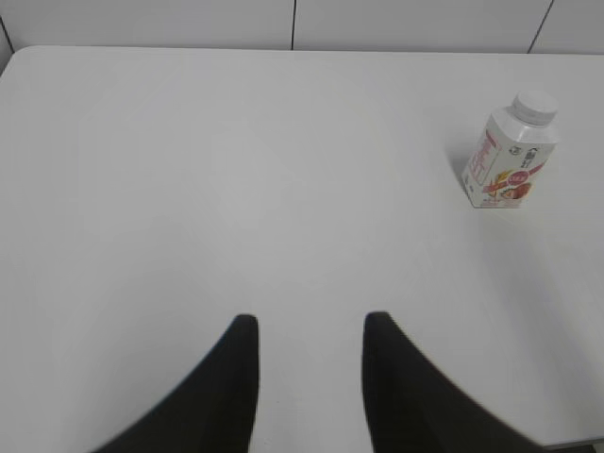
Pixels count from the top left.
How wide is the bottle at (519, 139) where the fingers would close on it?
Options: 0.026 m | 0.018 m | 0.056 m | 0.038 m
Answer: 0.056 m
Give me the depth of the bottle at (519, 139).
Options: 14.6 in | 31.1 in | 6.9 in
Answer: 14.6 in
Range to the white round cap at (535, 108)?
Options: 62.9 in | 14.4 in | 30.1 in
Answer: 14.4 in
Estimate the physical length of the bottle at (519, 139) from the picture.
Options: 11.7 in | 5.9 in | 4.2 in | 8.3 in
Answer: 4.2 in
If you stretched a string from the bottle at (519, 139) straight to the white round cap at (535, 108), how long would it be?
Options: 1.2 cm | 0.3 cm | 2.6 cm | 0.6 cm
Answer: 2.6 cm
